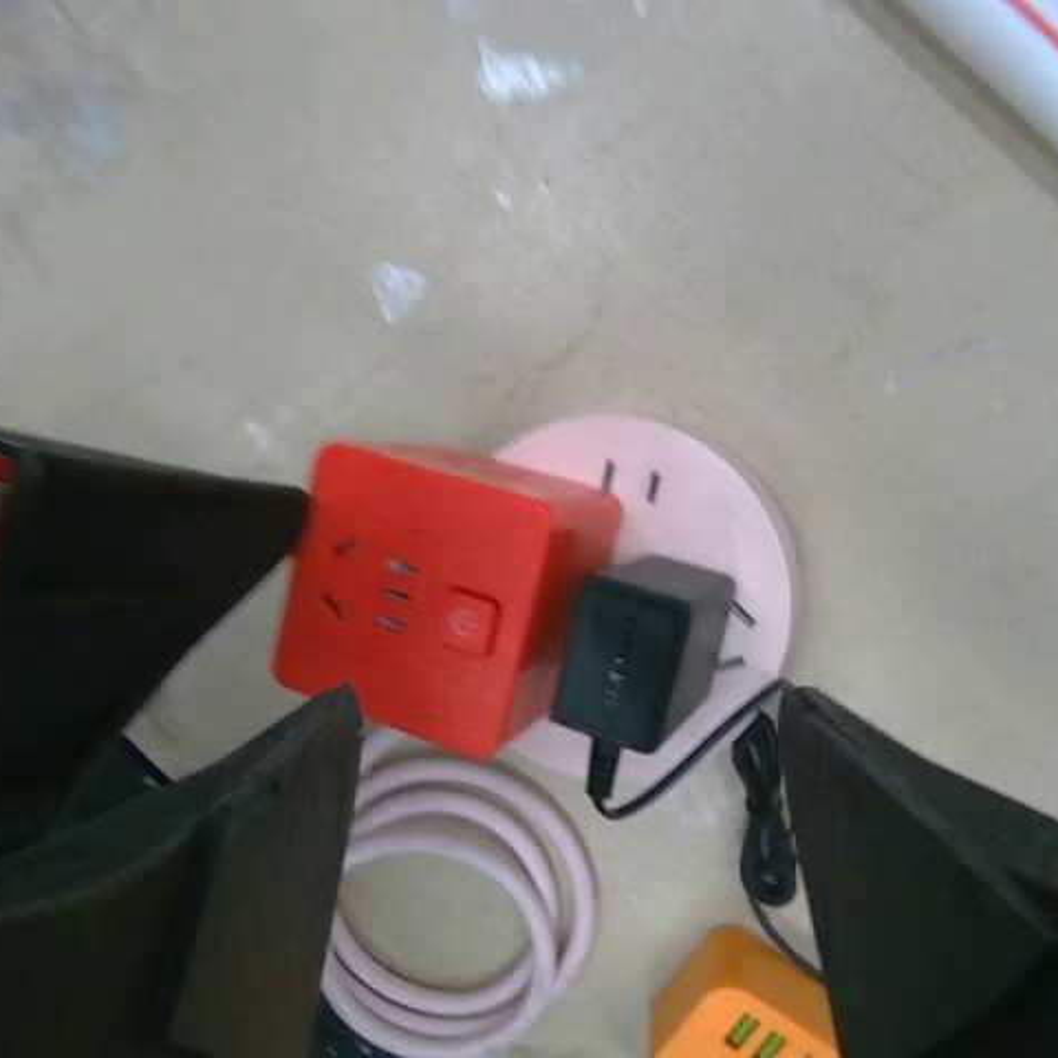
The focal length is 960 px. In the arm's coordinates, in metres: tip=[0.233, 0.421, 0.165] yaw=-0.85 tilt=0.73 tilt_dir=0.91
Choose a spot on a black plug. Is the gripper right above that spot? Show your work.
Black plug: pixel (642, 646)
Spot straight below the gripper: (624, 633)
Gap right in the image ≈ 0.004 m
Gap up in the image ≈ -0.003 m
Image right, in the arm's axes = (cos(yaw), sin(yaw)) = (cos(-0.85), sin(-0.85)) = (0.660, -0.751)
Image up, in the arm's axes = (-sin(yaw), cos(yaw)) = (0.751, 0.660)
Move = gap right · image right + gap up · image up = 0.004 · (0.660, -0.751) + (-0.003) · (0.751, 0.660) = (0.000, -0.005) m
New position = tip + move = (0.233, 0.421) + (0.000, -0.005) = (0.233, 0.416) m
Distance to move = √(0.000² + (-0.005)²) = 0.005 m
Lined up (within 0.02 m)? 0.005 < 0.02, so yes
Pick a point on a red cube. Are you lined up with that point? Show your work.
Red cube: pixel (437, 596)
Spot straight below the gripper: (624, 633)
Gap right in the image ≈ -0.040 m
Gap up in the image ≈ 0.009 m
Image right, in the arm's axes = (cos(yaw), sin(yaw)) = (cos(-0.85), sin(-0.85)) = (0.660, -0.751)
Image up, in the arm's axes = (-sin(yaw), cos(yaw)) = (0.751, 0.660)
Move = gap right · image right + gap up · image up = -0.040 · (0.660, -0.751) + 0.009 · (0.751, 0.660) = (-0.020, 0.036) m
New position = tip + move = (0.233, 0.421) + (-0.020, 0.036) = (0.213, 0.457) m
Distance to move = √((-0.020)² + 0.036²) = 0.041 m
Lined up (within 0.02 m)? 0.041 ≥ 0.02, so no
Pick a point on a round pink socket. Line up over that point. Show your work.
Round pink socket: pixel (724, 519)
Spot straight below the gripper: (624, 633)
Gap right in the image ≈ 0.020 m
Gap up in the image ≈ 0.020 m
Image right, in the arm's axes = (cos(yaw), sin(yaw)) = (cos(-0.85), sin(-0.85)) = (0.660, -0.751)
Image up, in the arm's axes = (-sin(yaw), cos(yaw)) = (0.751, 0.660)
Move = gap right · image right + gap up · image up = 0.020 · (0.660, -0.751) + 0.020 · (0.751, 0.660) = (0.028, -0.002) m
New position = tip + move = (0.233, 0.421) + (0.028, -0.002) = (0.261, 0.419) m
Distance to move = √(0.028² + (-0.002)²) = 0.028 m
Already lined up (within 0.02 m)? 0.028 ≥ 0.02, so no
